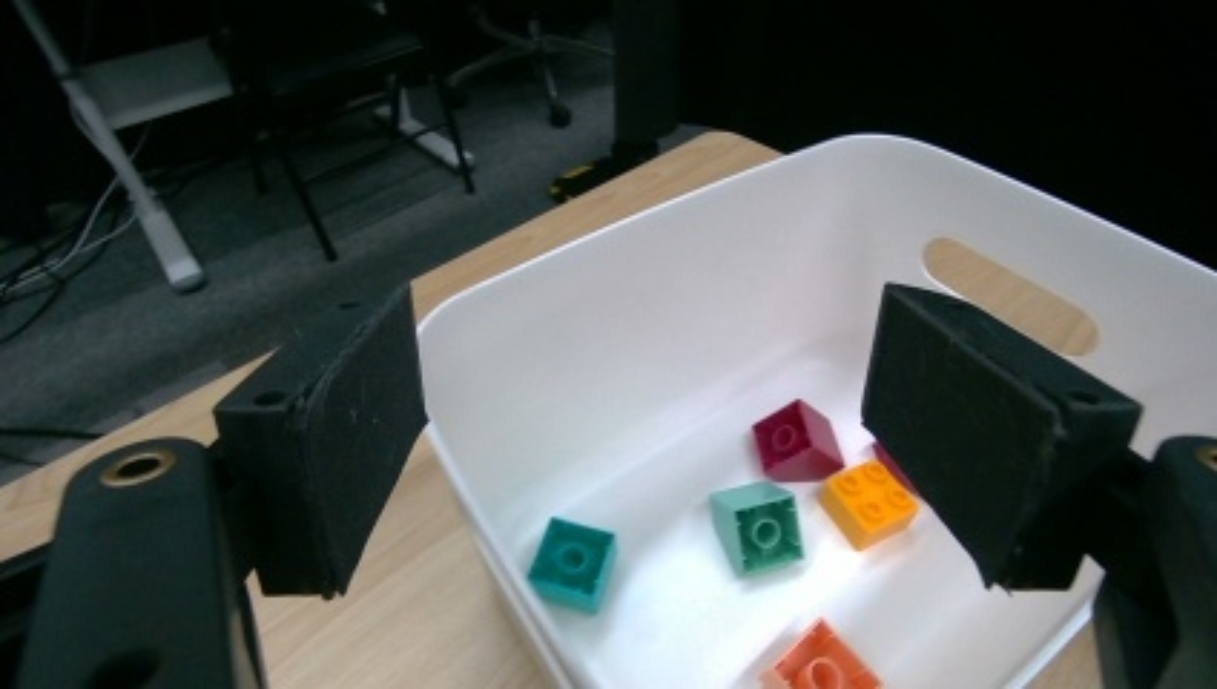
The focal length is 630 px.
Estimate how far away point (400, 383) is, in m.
0.097
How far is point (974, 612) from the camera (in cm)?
27.6
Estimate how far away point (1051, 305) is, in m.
0.434
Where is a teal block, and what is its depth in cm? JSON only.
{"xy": [572, 564], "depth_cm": 27.8}
